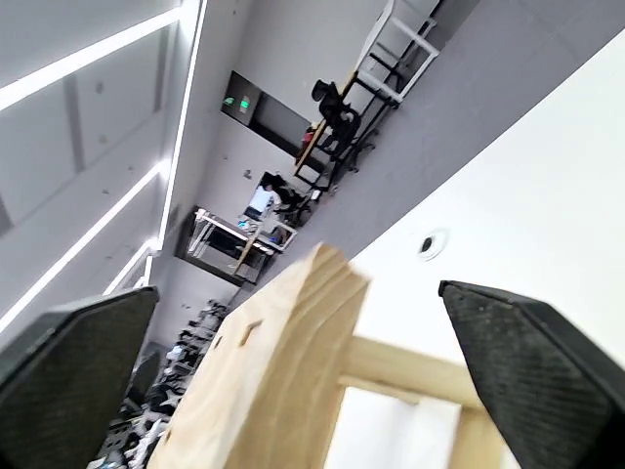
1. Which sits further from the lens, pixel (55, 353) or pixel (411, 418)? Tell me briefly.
Pixel (411, 418) is more distant.
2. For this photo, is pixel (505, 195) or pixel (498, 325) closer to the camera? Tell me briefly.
That would be pixel (498, 325).
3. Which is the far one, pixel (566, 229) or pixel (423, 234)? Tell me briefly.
Pixel (423, 234).
